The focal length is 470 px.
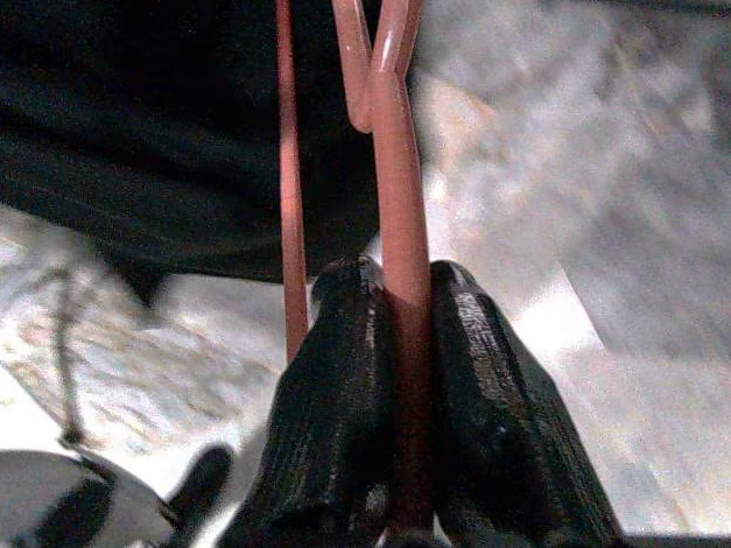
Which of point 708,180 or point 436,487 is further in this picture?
point 708,180

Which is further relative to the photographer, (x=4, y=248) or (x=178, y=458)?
(x=4, y=248)

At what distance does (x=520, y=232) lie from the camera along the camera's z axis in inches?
34.15

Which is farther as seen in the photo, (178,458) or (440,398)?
(178,458)

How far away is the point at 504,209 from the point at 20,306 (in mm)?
1001

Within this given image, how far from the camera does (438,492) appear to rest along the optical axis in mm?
66

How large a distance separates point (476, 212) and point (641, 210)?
0.298m

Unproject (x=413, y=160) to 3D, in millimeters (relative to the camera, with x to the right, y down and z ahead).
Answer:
(9, -22, 91)

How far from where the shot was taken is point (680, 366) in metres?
0.739

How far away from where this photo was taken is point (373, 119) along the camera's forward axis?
97 mm

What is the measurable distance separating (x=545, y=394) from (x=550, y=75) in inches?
43.97

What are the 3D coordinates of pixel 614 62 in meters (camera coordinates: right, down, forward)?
(0.536, -0.455, 1.005)

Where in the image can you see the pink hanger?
(393, 229)

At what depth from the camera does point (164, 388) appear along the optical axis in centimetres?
84.2

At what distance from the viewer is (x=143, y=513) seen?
0.505 meters

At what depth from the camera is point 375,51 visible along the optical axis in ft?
0.336

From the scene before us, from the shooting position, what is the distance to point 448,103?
1.022 metres

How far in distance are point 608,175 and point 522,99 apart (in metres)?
0.245
